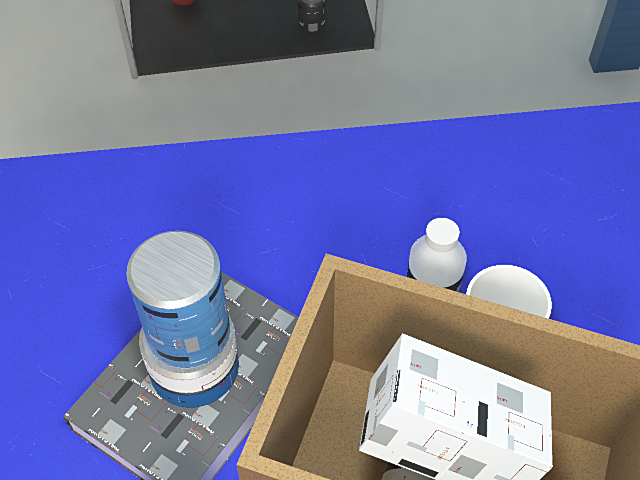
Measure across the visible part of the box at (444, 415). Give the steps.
Physical size ~ 14.7 cm
Endpoints: (369, 387), (551, 456)
Apparent size = sqrt((551 - 369)**2 + (456 - 387)**2) = 195 px
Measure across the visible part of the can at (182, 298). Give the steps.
Physical size ~ 7.0 cm
Endpoints: (136, 308), (223, 291)
Apparent size = sqrt((223 - 136)**2 + (308 - 291)**2) = 89 px
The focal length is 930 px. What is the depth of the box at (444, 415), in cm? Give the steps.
Depth = focal length * physical size / apparent size = 930 * 14.7 / 195 = 70.1 cm
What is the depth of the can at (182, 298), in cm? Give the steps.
Depth = focal length * physical size / apparent size = 930 * 7.0 / 89 = 73.1 cm
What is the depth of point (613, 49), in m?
2.197
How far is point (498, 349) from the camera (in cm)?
79.9
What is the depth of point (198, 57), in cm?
228.1
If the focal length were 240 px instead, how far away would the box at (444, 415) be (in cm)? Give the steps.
Depth = focal length * physical size / apparent size = 240 * 14.7 / 195 = 18.1 cm
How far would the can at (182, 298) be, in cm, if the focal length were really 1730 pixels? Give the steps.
Depth = focal length * physical size / apparent size = 1730 * 7.0 / 89 = 136.1 cm
